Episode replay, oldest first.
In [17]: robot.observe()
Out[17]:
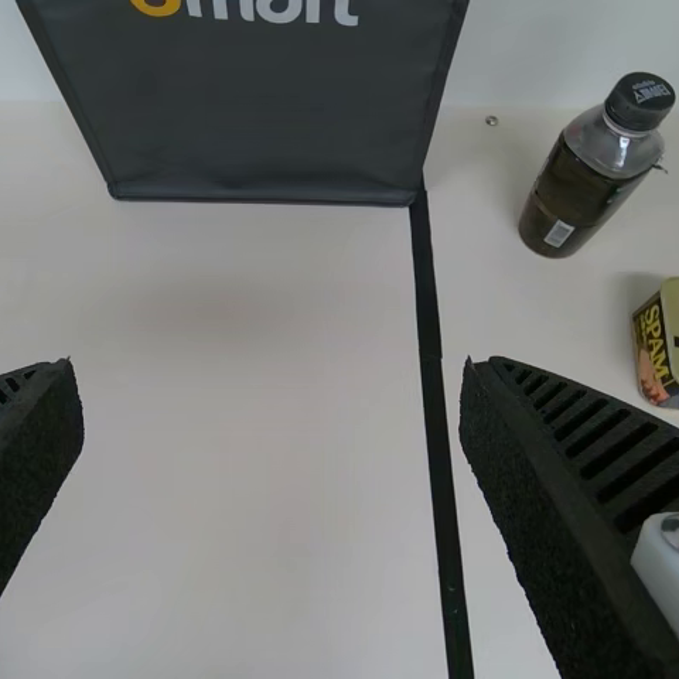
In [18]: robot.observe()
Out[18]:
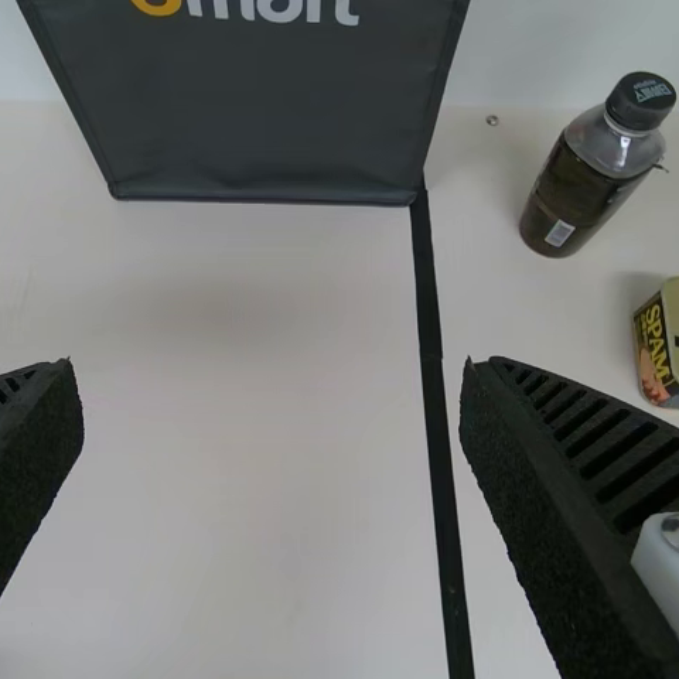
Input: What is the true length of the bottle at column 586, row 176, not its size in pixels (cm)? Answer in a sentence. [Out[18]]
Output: Measured along its longest side, the bottle at column 586, row 176 is about 16.6 centimetres.
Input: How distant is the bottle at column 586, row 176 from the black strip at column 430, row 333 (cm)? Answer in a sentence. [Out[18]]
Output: The bottle at column 586, row 176 lies at a distance from the black strip at column 430, row 333 of about 17.2 centimetres.
